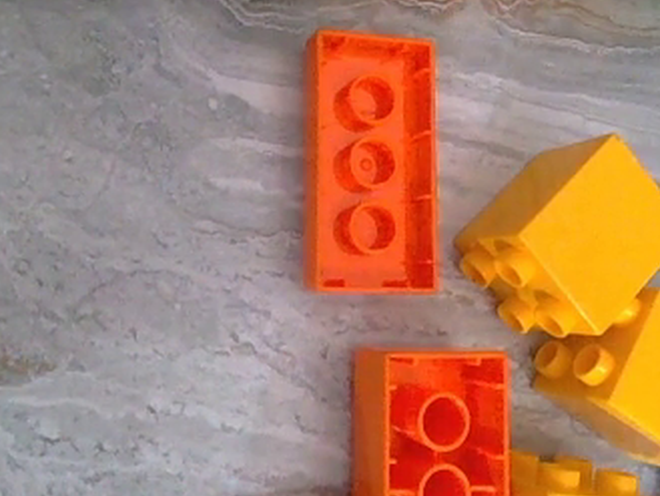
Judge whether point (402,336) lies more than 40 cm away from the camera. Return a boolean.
false
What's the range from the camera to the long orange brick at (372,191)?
Roughly 19.8 cm.
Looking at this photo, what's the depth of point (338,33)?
19.1 cm or so.
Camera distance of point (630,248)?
It's about 19.5 cm away.
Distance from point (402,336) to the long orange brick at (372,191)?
Roughly 3.9 cm.
